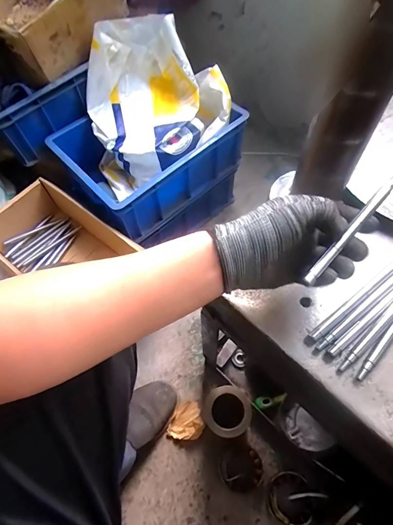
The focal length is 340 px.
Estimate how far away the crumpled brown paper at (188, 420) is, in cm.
73.4
